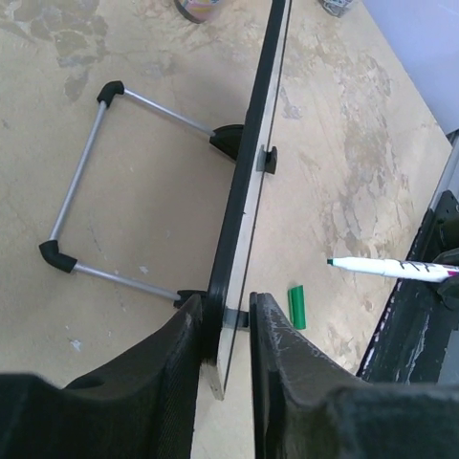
**Find the depth of the white marker at (391,268). (Unit: metres) Digits only.**
0.226

**Which way is the white marker at (391,268), left or right of the gripper jaws?**
right

